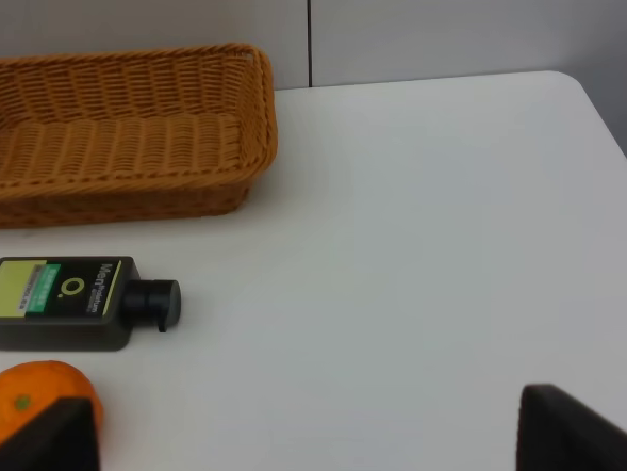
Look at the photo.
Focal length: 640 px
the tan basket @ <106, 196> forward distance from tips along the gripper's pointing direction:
382 mm
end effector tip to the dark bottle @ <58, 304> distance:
345 mm
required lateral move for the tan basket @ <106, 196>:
Left
